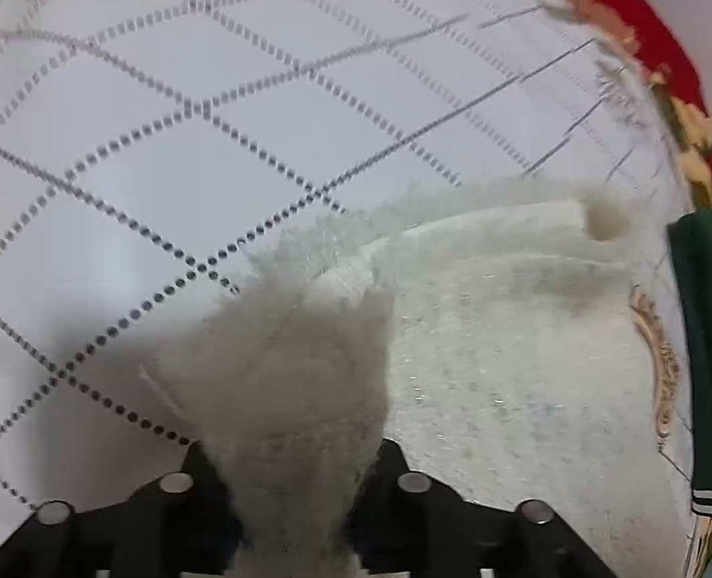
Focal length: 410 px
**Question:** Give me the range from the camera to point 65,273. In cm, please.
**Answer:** 10.4 cm

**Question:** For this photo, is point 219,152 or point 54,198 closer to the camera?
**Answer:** point 54,198

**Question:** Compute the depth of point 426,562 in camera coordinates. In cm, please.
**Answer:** 5.7 cm

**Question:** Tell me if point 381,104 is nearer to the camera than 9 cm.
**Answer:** no

